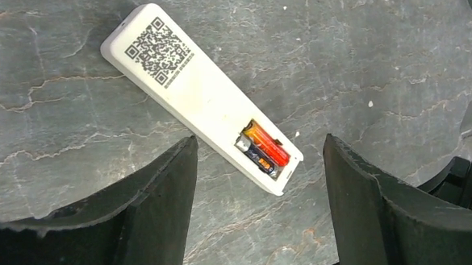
Please report the left/right offset of the remote control from the gripper. No need to be exact. Spell it out.
=> Left thirty-seven millimetres
Please report the left/right offset of the batteries from the gripper. No need to be exact. Spell it out.
=> Right two millimetres
How deep is the remote control relative to the fingertips, in the gripper's pointing direction? No need to be exact. Spell it out.
=> Forty-six millimetres
Distance of the batteries from the lens? No need to be exact. Spell it out.
=> Two hundred thirty millimetres
